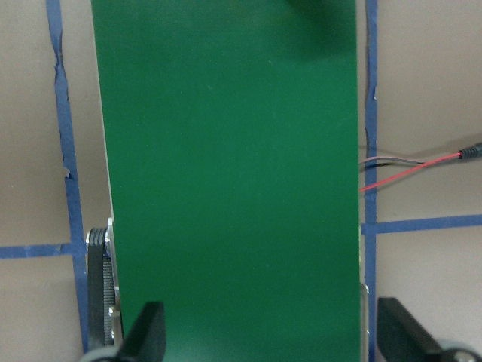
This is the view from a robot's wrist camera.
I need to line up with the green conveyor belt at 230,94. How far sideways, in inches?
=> 0.8 in left
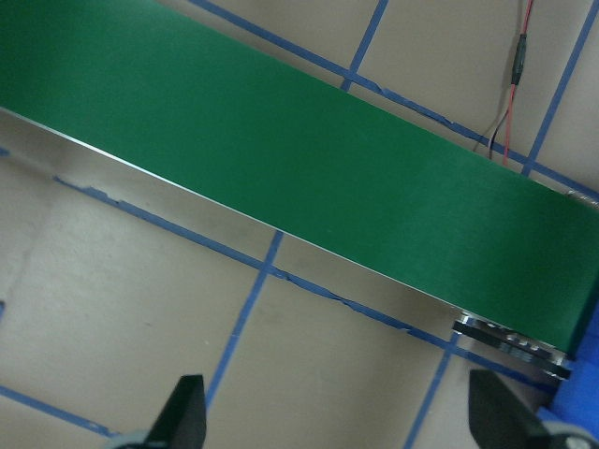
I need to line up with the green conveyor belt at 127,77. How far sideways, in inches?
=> 6.9 in left
